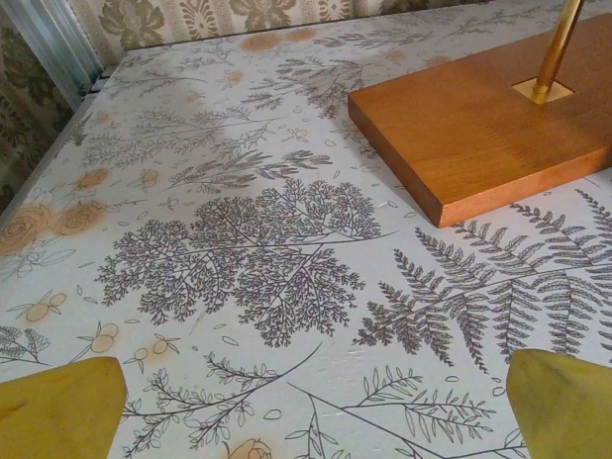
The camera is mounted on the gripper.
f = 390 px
The spot at 329,160 — depth?
9.8 inches.
Of the two, the spot at 93,416 and the spot at 438,194, which one is farther back?
The spot at 438,194.
Compare the depth of the brass pole at 556,43 and the spot at 4,177; which is closer to the camera?
The brass pole at 556,43.
Farther one, the spot at 11,250 or the spot at 315,34?
The spot at 315,34.
So how far away from us is the spot at 124,337 in this picture?
7.2 inches.
